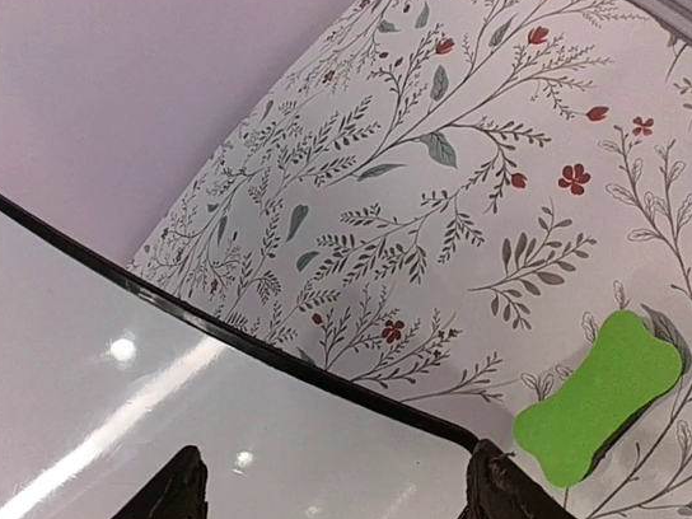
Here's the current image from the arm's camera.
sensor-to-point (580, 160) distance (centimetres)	19.1
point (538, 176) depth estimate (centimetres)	20.6
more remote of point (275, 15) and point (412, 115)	point (275, 15)
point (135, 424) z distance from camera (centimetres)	15.6
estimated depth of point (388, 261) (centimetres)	25.9
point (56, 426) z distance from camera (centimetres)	15.6
